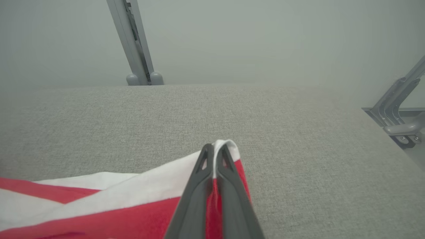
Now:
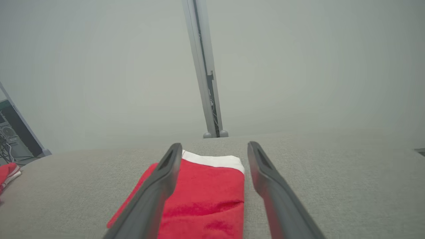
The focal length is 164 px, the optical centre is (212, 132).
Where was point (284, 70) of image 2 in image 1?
out of view
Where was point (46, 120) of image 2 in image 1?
out of view
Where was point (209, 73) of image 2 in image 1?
out of view
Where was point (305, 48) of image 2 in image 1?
out of view
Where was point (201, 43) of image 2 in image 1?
out of view
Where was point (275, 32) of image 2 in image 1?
out of view
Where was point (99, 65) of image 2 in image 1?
out of view
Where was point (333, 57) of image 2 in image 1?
out of view
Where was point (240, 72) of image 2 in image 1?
out of view
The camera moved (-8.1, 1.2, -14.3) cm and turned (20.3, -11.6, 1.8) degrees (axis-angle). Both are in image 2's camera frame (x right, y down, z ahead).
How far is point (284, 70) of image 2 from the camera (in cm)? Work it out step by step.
Match in image 1: out of view, so can't triangulate
Depth ≈ 58.8 cm
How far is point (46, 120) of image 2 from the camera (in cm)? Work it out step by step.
Match in image 1: out of view, so can't triangulate
Depth ≈ 80.5 cm
